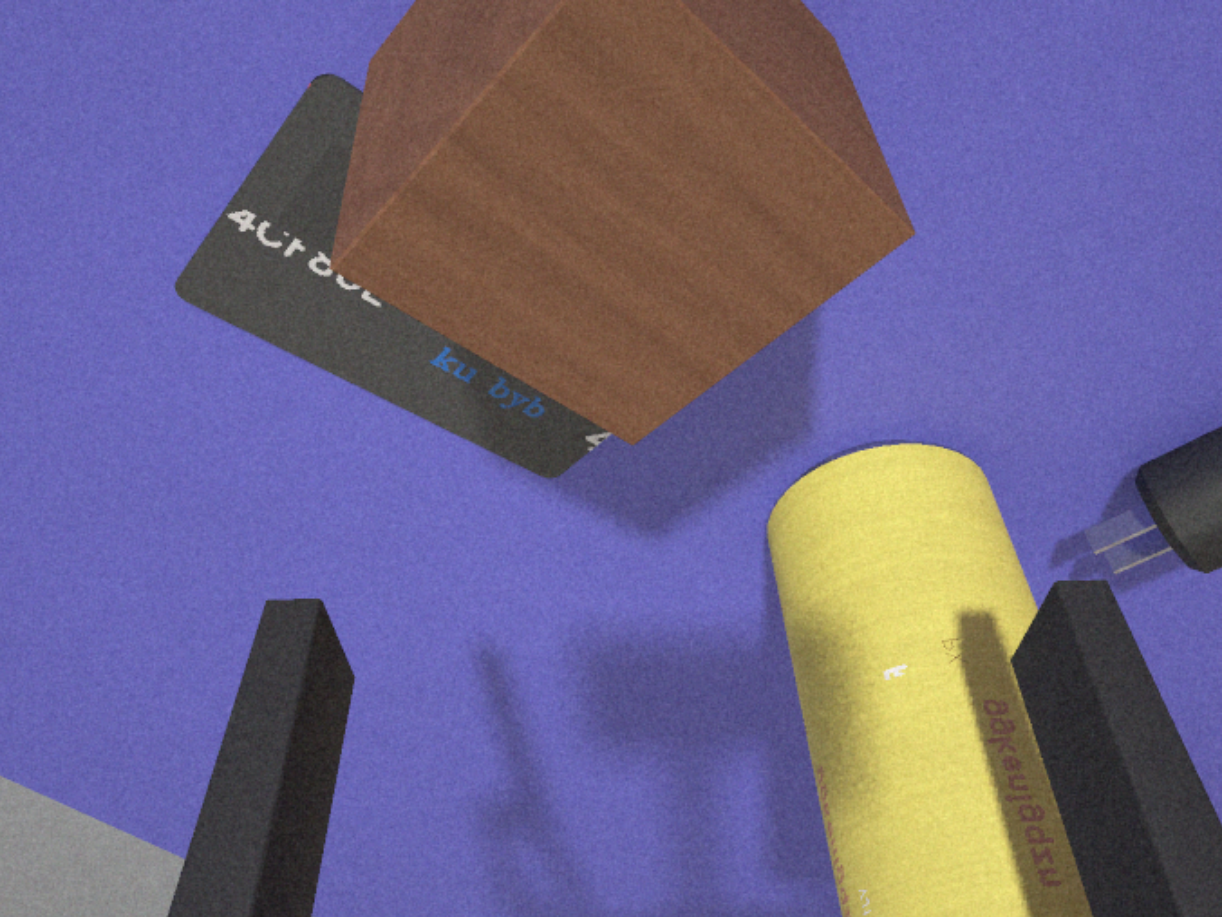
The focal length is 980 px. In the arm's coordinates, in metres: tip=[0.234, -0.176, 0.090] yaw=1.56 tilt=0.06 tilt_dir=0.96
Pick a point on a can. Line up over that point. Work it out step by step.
Can: at (924, 718)
Going straight down, the gripper lands at: (649, 313)
Offset right in the picture ~ 0.044 m
Offset up in the picture ~ -0.039 m
Picture right, in the arm's axes = (cos(yaw), sin(yaw)) = (cos(1.56), sin(1.56)) = (0.011, 1.000)
Picture up, in the arm's axes = (-sin(yaw), cos(yaw)) = (-1.000, 0.011)
Move = offset right * picture right + offset up * picture up = 0.044 * (0.011, 1.000) + (-0.039) * (-1.000, 0.011) = (0.039, 0.044) m
Goal = tip + move = (0.234, -0.176) + (0.039, 0.044) = (0.273, -0.132) m
Length of the move = sqrt(0.039**2 + 0.044**2) = 0.059 m
Lined up before moving (within 0.02 m)? 0.059 >= 0.02, so no
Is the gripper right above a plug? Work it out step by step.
Plug: at (1208, 500)
Going straight down, the gripper lands at: (649, 313)
Offset right in the picture ~ 0.121 m
Offset up in the picture ~ -0.045 m
Picture right, in the arm's axes = (cos(yaw), sin(yaw)) = (cos(1.56), sin(1.56)) = (0.011, 1.000)
Picture up, in the arm's axes = (-sin(yaw), cos(yaw)) = (-1.000, 0.011)
Move = offset right * picture right + offset up * picture up = 0.121 * (0.011, 1.000) + (-0.045) * (-1.000, 0.011) = (0.046, 0.121) m
Goal = tip + move = (0.234, -0.176) + (0.046, 0.121) = (0.280, -0.055) m
Length of the move = sqrt(0.046**2 + 0.121**2) = 0.129 m
Lined up (within 0.02 m)? 0.129 >= 0.02, so no
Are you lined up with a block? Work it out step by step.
Block: at (613, 190)
Going straight down, the gripper lands at: (649, 313)
Offset right in the picture ~ -0.009 m
Offset up in the picture ~ 0.060 m
Picture right, in the arm's axes = (cos(yaw), sin(yaw)) = (cos(1.56), sin(1.56)) = (0.011, 1.000)
Picture up, in the arm's axes = (-sin(yaw), cos(yaw)) = (-1.000, 0.011)
Move = offset right * picture right + offset up * picture up = -0.009 * (0.011, 1.000) + 0.060 * (-1.000, 0.011) = (-0.060, -0.008) m
Goal = tip + move = (0.234, -0.176) + (-0.060, -0.008) = (0.174, -0.184) m
Length of the move = sqrt((-0.060)**2 + (-0.008)**2) = 0.061 m
Lined up (within 0.02 m)? 0.061 >= 0.02, so no
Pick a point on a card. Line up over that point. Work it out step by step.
Card: at (344, 324)
Going straight down, the gripper lands at: (649, 313)
Offset right in the picture ~ -0.057 m
Offset up in the picture ~ 0.001 m
Picture right, in the arm's axes = (cos(yaw), sin(yaw)) = (cos(1.56), sin(1.56)) = (0.011, 1.000)
Picture up, in the arm's axes = (-sin(yaw), cos(yaw)) = (-1.000, 0.011)
Move = offset right * picture right + offset up * picture up = -0.057 * (0.011, 1.000) + 0.001 * (-1.000, 0.011) = (-0.002, -0.057) m
Goal = tip + move = (0.234, -0.176) + (-0.002, -0.057) = (0.232, -0.233) m
Length of the move = sqrt((-0.002)**2 + (-0.057)**2) = 0.057 m
Lined up before moving (within 0.02 m)? 0.057 >= 0.02, so no
